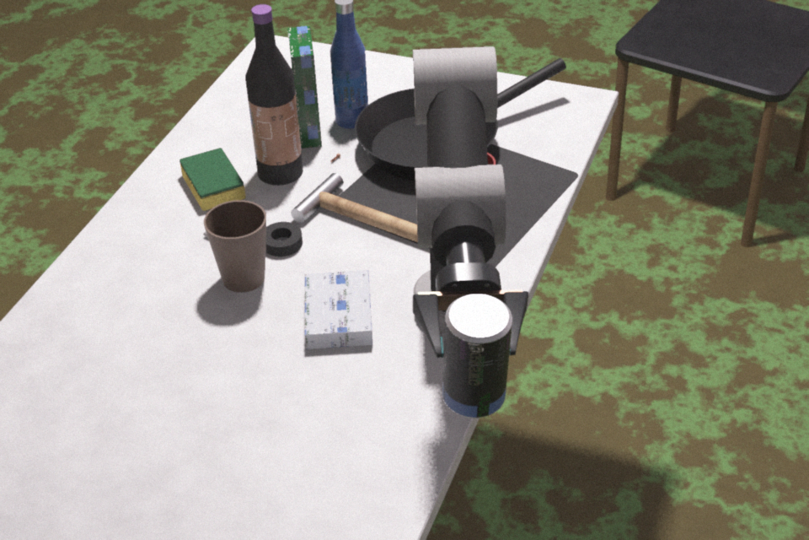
### Between the bottle located at <348, 67> and the can, what's closest to the camera?
the can

### Planning a pinch grasp on the can: how wide is it?
about 0.06 meters

### need distance the can located at <476, 355> to the bottle located at <348, 67>
about 1.00 meters

### Tell me how far into the scene the hammer sits, measured from the camera.
about 1.99 meters

